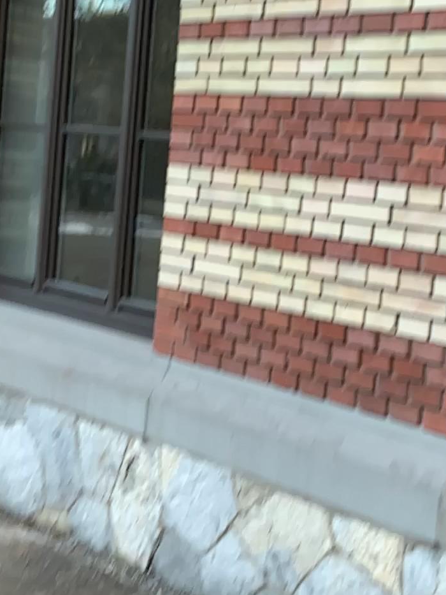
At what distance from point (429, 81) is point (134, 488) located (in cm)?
194

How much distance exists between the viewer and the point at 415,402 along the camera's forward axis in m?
3.24

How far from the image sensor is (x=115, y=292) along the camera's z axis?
4.91m

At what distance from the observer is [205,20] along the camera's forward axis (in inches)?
152

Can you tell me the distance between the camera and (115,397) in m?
4.28

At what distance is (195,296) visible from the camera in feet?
13.0

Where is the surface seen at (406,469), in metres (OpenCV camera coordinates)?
(0.58, 0.54, 3.23)

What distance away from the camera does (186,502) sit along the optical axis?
12.8 ft

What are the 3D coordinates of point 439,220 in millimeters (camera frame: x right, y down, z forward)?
(690, -244, 3182)

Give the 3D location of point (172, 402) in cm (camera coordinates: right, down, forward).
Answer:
(-20, 41, 400)

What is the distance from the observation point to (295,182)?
3.57 metres

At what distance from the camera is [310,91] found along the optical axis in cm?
351

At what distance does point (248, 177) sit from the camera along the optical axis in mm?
3736
